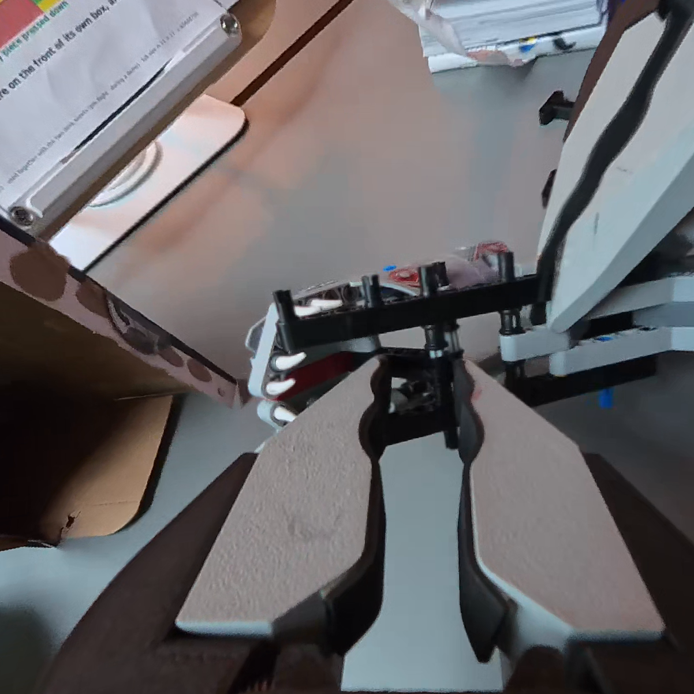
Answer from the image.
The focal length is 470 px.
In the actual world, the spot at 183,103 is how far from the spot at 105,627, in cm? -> They're about 37.4 centimeters apart.
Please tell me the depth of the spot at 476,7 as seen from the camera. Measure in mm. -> Roughly 350 millimeters from the viewpoint.
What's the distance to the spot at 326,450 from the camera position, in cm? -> Roughly 9.5 centimeters from the viewpoint.
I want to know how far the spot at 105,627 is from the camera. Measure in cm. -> 6.5 centimeters.
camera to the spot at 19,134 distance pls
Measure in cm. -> Roughly 33.6 centimeters from the viewpoint.
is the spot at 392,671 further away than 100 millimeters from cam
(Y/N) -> Y
